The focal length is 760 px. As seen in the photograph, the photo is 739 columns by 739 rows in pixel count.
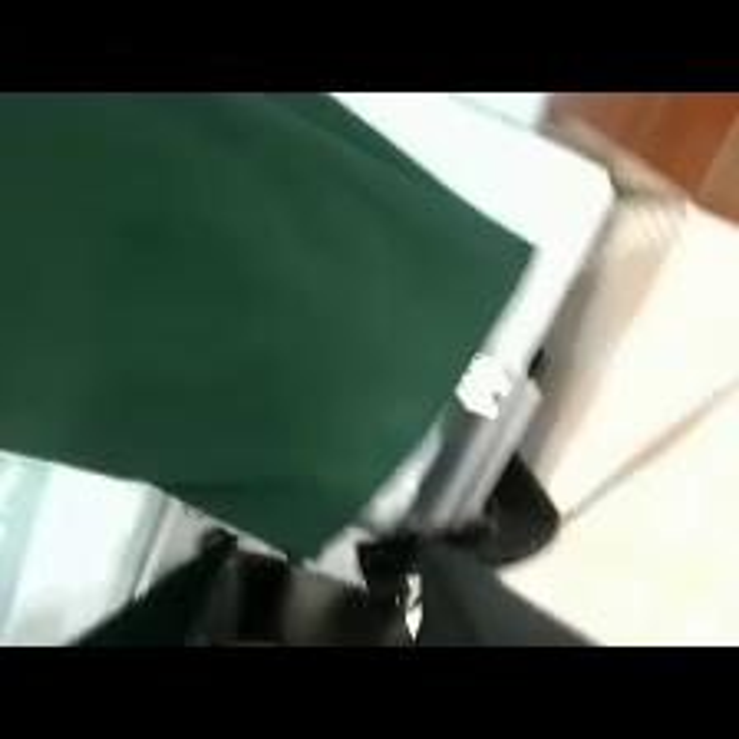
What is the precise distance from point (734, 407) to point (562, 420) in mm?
112

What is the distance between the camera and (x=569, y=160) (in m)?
0.395

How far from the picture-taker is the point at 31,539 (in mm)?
411

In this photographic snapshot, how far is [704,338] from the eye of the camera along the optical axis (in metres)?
0.451

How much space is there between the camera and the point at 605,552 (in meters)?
0.496

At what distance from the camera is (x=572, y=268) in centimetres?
41.4

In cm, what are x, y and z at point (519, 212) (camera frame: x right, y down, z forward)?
(10.5, -10.5, 39.9)

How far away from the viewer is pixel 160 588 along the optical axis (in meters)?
0.154

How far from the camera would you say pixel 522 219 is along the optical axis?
0.401 meters

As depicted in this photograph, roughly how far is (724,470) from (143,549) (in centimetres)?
36.7

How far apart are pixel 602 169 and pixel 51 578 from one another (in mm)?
374

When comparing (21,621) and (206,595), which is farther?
(21,621)

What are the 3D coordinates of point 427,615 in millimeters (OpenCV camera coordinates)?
(25, 49, 180)

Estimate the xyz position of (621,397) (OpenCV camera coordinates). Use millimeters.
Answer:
(182, -8, 457)

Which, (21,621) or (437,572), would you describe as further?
(21,621)

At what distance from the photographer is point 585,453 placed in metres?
0.467

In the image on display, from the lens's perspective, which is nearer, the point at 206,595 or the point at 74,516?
the point at 206,595

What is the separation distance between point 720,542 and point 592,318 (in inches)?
7.69

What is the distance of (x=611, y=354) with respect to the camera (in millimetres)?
446

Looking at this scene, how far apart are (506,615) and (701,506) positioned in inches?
16.29

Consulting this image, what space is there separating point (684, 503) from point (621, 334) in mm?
131
